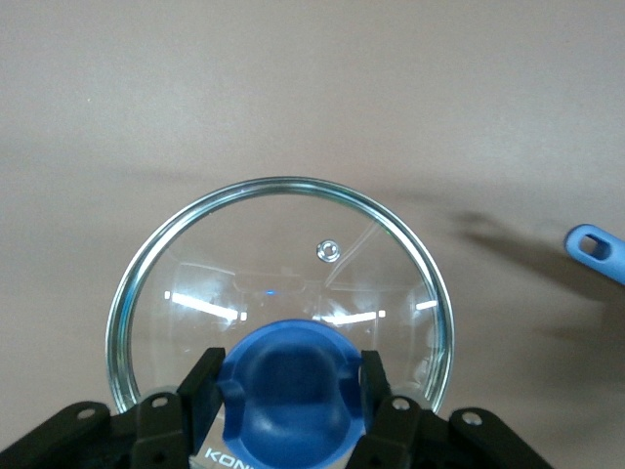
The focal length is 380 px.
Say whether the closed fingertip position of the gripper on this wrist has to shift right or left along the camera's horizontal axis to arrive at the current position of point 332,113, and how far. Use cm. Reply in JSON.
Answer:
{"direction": "right", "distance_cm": 2.7}

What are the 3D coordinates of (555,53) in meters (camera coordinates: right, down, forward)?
(0.228, -0.176, 0.357)

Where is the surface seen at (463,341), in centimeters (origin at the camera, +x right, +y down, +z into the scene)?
(16.5, 11.5, 42.0)

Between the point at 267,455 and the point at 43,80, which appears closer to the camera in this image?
the point at 267,455

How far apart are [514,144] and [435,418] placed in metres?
0.34

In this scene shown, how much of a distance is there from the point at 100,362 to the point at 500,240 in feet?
1.50

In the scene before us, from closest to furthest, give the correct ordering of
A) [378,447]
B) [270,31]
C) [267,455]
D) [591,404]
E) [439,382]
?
[378,447], [267,455], [439,382], [270,31], [591,404]

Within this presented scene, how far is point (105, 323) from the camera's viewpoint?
410 mm

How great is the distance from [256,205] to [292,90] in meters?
0.12

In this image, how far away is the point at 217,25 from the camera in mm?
347

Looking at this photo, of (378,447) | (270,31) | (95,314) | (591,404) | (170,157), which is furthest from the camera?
(591,404)

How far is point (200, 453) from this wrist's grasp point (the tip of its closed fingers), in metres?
0.08

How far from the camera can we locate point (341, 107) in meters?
0.36

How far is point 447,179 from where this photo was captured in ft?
1.25

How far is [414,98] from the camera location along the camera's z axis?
0.36 m

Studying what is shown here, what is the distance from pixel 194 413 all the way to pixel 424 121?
0.33 meters

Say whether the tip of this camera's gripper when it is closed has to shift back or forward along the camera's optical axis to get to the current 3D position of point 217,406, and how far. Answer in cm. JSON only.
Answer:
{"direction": "back", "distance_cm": 1.9}

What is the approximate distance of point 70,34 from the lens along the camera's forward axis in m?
0.35

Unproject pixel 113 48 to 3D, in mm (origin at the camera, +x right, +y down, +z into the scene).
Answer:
(-188, -177, 350)

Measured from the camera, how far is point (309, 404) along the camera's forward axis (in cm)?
14.4

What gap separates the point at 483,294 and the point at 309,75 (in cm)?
29.1

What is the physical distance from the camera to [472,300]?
0.41 metres

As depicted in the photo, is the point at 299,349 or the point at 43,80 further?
the point at 43,80

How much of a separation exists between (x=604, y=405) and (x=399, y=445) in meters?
0.49

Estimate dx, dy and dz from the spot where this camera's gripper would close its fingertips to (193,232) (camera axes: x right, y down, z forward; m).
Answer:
(-0.105, -0.069, 0.195)

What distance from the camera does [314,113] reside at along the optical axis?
36.5 cm
